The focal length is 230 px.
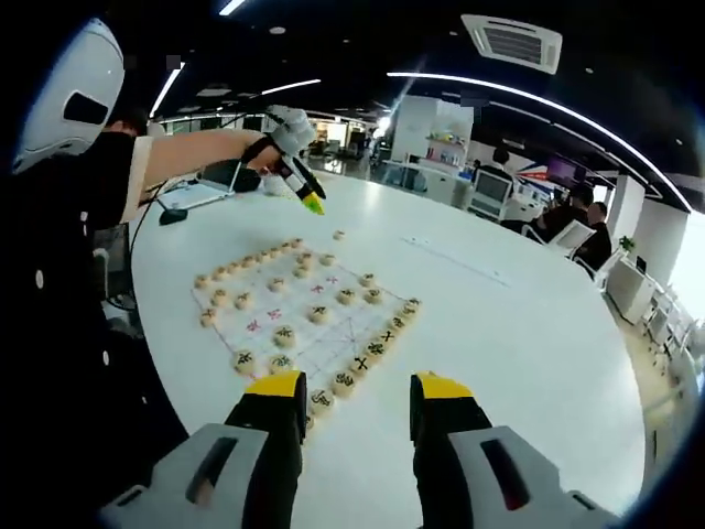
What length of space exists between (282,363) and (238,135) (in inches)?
14.57

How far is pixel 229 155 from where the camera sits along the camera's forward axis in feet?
1.094

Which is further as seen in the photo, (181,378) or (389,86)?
(389,86)

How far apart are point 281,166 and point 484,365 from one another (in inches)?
17.73

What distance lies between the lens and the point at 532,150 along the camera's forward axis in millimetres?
3802

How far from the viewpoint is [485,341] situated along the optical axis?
30.3 centimetres

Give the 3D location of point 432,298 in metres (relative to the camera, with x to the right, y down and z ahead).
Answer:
(0.129, 0.055, 0.385)

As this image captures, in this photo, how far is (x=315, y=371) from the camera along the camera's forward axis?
0.236 metres

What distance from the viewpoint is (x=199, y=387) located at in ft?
0.597

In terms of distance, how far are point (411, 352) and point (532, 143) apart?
6.095 m

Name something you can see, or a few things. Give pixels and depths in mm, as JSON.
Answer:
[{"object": "sheet", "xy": [314, 320], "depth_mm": 301}, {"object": "stray", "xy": [339, 235], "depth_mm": 533}]

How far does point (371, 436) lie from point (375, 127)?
608.5 cm

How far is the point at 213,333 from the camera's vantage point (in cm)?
25.0

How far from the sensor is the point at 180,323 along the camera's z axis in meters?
0.248

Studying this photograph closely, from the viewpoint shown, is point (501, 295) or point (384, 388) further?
point (501, 295)

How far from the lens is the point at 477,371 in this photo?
252 millimetres

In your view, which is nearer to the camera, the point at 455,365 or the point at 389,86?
the point at 455,365

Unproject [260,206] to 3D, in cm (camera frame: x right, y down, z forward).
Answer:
(-31.3, -19.1, 68.6)
